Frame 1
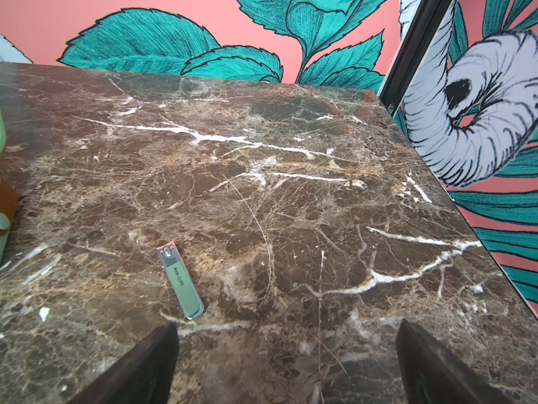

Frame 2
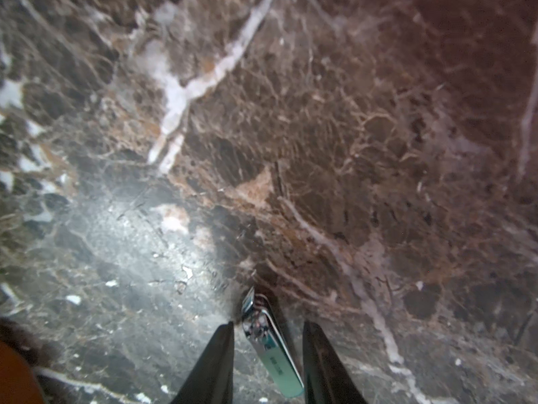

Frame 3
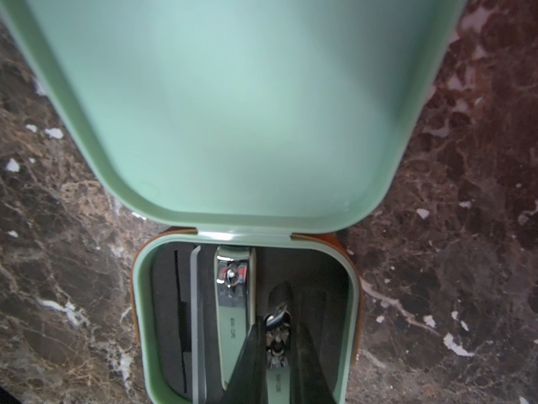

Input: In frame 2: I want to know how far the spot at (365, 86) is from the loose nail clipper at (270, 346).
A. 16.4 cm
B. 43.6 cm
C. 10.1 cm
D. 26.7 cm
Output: C
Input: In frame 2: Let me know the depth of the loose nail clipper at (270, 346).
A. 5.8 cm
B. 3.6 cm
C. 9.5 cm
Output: C
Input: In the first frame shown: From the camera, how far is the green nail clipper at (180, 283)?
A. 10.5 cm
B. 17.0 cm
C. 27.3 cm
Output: B
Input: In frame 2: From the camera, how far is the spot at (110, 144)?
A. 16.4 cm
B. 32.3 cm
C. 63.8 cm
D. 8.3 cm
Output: D
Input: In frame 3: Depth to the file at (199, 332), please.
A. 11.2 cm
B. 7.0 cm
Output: A
